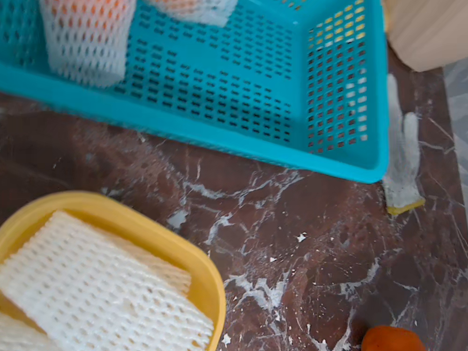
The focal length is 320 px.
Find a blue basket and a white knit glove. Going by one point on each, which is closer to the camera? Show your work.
Blue basket: at (270, 88), depth ≈ 39.3 cm
White knit glove: at (401, 189), depth ≈ 49.0 cm
Comparison: 39.3 < 49.0
Answer: blue basket
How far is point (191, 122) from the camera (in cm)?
21.8
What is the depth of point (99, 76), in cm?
25.7
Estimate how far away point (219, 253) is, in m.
0.329
